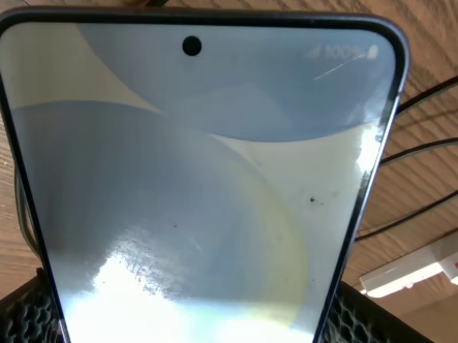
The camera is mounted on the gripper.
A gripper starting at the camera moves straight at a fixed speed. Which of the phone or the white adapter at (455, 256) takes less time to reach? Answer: the phone
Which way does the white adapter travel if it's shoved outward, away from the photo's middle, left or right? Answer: right
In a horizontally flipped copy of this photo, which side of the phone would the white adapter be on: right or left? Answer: left
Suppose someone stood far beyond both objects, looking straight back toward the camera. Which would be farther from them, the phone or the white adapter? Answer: the phone
